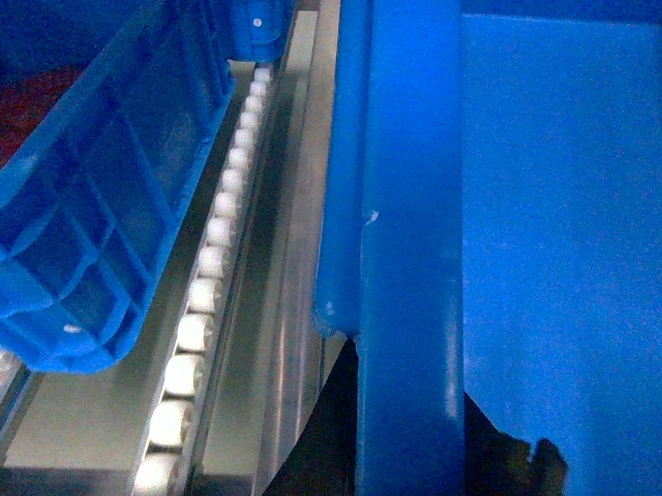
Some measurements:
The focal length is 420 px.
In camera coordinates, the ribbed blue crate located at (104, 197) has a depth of 273mm.
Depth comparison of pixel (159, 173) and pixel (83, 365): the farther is pixel (159, 173).
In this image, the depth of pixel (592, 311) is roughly 220mm.
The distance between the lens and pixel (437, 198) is 66mm.
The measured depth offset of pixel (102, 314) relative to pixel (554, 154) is 41mm.
